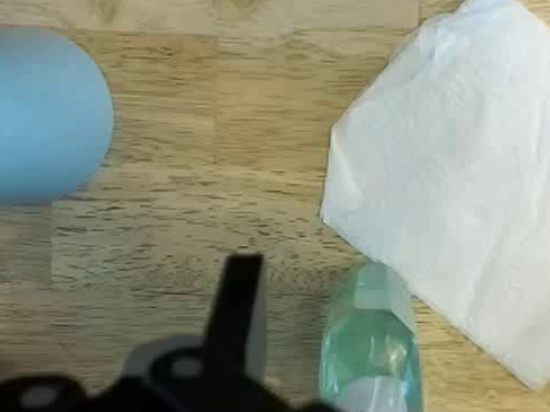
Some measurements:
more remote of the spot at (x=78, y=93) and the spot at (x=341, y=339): The spot at (x=78, y=93)
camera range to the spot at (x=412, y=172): 41.2 centimeters
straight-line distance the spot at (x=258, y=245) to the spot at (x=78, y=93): 11.5 centimeters
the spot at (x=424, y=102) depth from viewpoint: 40.7 centimeters
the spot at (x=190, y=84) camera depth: 41.7 centimeters
